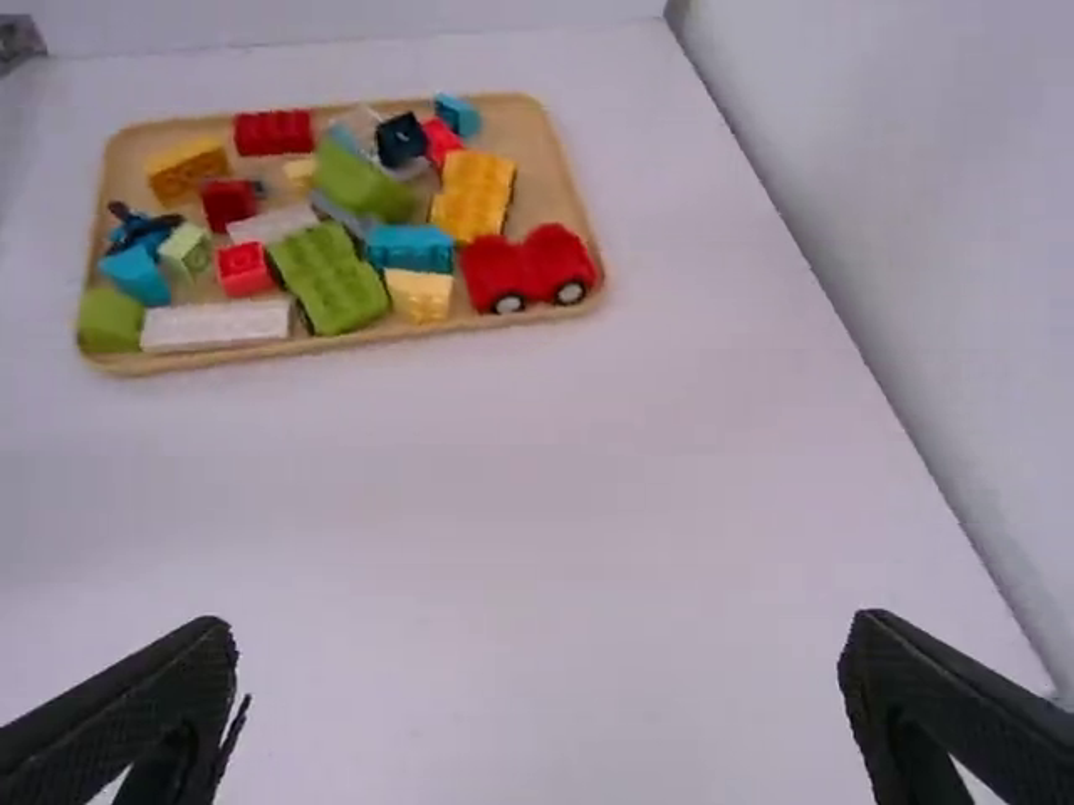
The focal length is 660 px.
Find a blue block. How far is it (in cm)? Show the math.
Location: (131, 269)
Edges: (125, 293), (152, 260)
Size in the image = √((152 − 125)² + (293 − 260)²) = 43 px
True size ≈ 2.9 cm
Depth = focal length × true size / size in the image = 660 × 2.9 / 43 = 44.5 cm
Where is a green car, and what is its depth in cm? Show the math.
Location: (341, 292)
Edges: (297, 296), (362, 261)
Size in the image = √((362 − 297)² + (296 − 261)²) = 74 px
True size ≈ 5.2 cm
Depth = focal length × true size / size in the image = 660 × 5.2 / 74 = 46.4 cm
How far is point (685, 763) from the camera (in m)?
0.346
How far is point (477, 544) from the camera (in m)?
0.402
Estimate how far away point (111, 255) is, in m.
0.462
